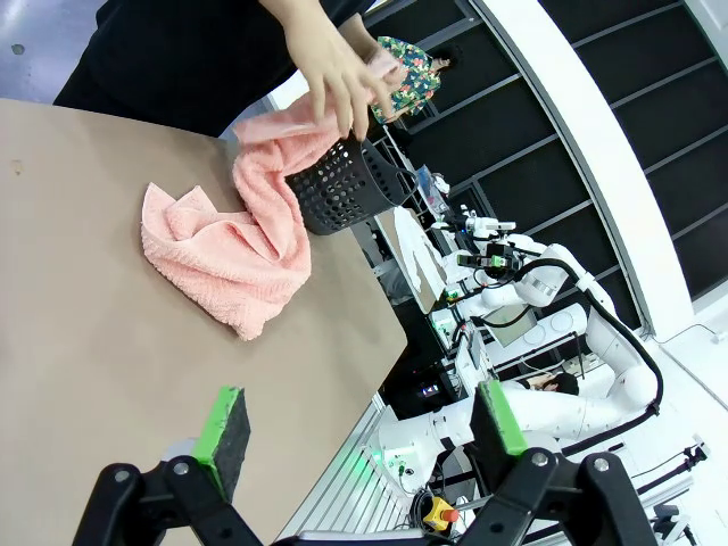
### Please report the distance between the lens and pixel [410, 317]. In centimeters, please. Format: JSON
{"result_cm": 205.8}

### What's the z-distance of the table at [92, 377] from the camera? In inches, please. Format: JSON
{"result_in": 12.5}

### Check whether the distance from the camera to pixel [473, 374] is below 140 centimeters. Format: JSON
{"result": false}

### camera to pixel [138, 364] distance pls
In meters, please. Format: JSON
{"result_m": 0.374}

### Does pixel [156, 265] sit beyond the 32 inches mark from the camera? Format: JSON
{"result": false}

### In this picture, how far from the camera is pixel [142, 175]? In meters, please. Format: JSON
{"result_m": 0.496}

